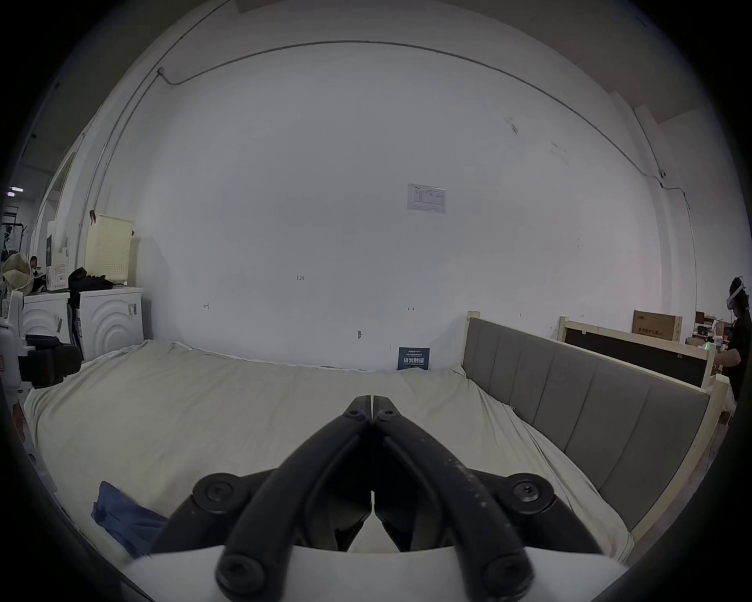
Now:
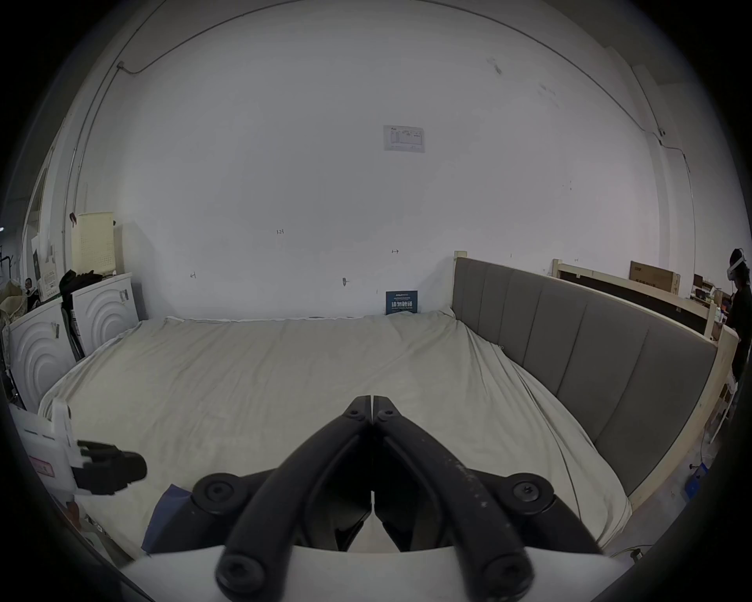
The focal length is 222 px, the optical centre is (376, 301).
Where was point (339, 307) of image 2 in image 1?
[351, 358]
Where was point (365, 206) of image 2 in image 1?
[386, 262]
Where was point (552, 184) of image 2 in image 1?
[561, 243]
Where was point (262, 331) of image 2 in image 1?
[274, 375]
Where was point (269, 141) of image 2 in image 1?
[298, 186]
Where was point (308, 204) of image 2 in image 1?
[330, 255]
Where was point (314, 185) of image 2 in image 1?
[338, 237]
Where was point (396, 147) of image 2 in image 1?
[418, 206]
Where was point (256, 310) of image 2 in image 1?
[267, 352]
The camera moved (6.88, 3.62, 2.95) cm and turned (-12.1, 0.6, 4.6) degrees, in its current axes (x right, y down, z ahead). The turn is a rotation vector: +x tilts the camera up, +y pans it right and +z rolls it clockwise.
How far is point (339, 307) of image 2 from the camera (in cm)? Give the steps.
Same point in image 1: (351, 358)
Lens distortion: small
Without the rotation = (351, 358) rotated by (12.1, -0.6, -4.6) degrees = (352, 312)
Disparity in x = 352 - 339 = 13 px
Pixels from centre = 352 - 376 = -24 px
Depth = (focal length · move right - pixels from centre · move ahead) / disparity = (222 · 6.88 - (-24) · 2.95) / 13 = (1527.36 - (-70.8)) / 13 = 1598.16 / 13 = 122.9 cm
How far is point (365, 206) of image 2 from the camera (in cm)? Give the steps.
Same point in image 1: (386, 262)
Lens distortion: small
Without the rotation = (386, 262) rotated by (12.1, -0.6, -4.6) degrees = (379, 210)
Disparity in x = 379 - 365 = 14 px
Pixels from centre = 379 - 376 = 3 px
Depth = (focal length · move right - pixels from centre · move ahead) / disparity = (222 · 6.88 - 3 · 2.95) / 14 = (1527.36 - 8.85) / 14 = 1518.51 / 14 = 108.5 cm
